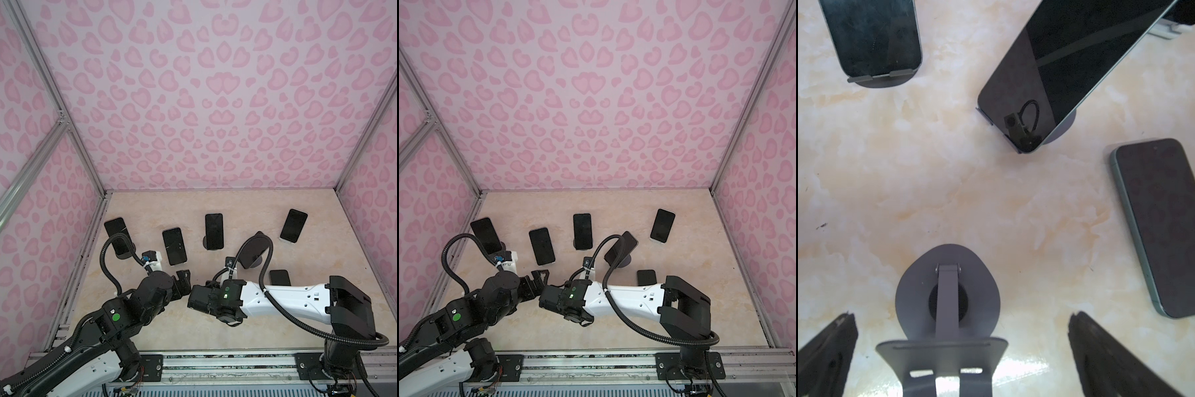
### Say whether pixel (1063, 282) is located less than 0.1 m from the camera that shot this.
No.

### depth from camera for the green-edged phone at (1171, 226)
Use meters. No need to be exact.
Approximately 0.23 m.

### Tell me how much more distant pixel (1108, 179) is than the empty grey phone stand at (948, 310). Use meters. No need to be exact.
Approximately 0.09 m.

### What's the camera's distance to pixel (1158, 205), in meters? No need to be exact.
Approximately 0.23 m.

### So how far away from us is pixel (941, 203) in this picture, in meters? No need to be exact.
Approximately 0.20 m.

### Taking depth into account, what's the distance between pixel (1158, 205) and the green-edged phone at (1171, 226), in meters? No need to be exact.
Approximately 0.02 m.

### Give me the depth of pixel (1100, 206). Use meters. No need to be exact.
Approximately 0.23 m.

